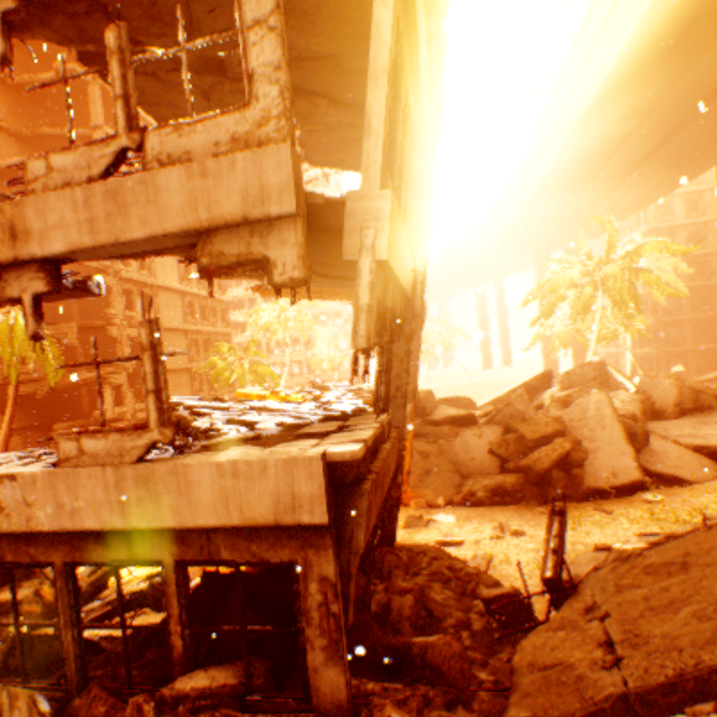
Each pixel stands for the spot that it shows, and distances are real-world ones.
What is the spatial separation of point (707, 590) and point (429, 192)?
11.1 metres

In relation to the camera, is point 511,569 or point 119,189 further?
point 511,569

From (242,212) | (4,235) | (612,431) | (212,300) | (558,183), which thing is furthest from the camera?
(212,300)

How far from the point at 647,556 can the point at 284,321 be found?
5158 centimetres

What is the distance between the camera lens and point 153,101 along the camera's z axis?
389 inches

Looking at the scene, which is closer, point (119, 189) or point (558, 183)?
point (119, 189)

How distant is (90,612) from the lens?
32.1 feet

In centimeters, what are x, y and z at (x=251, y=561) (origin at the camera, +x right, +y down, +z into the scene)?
(-114, 212, 579)

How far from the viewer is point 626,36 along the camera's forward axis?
77.0 ft

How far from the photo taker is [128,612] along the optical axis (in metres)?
9.66

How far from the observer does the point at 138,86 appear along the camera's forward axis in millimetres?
9318

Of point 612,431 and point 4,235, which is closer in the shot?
point 4,235

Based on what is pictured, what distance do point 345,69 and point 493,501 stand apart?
1091 cm

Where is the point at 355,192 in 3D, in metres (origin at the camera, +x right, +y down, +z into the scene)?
(-0.07, -1.66, 5.89)

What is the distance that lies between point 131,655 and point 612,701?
5.26 m

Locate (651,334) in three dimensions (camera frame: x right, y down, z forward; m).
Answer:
(29.95, -2.33, 64.90)

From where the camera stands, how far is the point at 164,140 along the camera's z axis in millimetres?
5763

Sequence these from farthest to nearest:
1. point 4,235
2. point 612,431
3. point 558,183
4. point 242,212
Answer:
point 558,183 → point 612,431 → point 4,235 → point 242,212

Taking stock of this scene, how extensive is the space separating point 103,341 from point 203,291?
34.8ft

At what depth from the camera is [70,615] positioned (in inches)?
237

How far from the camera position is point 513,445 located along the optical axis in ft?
54.8

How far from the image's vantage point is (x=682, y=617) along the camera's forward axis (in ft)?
18.1

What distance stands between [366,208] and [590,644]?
187 inches
